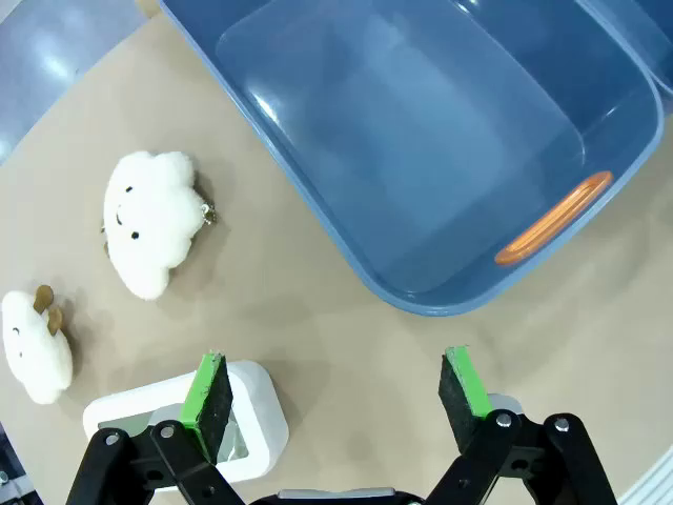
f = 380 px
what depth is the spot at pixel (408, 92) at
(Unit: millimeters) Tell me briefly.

253 millimetres from the camera.

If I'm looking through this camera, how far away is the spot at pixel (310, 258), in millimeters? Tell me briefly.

The depth is 251 millimetres.

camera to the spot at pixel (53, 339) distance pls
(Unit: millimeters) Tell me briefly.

It's roughly 230 millimetres from the lens.

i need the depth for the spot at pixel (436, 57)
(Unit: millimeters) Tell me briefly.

254 millimetres or so.

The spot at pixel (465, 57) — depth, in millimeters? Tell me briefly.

Approximately 252 millimetres.

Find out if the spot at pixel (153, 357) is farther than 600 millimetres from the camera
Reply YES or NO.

NO

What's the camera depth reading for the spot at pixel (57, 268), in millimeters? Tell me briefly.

Estimated at 273 millimetres.

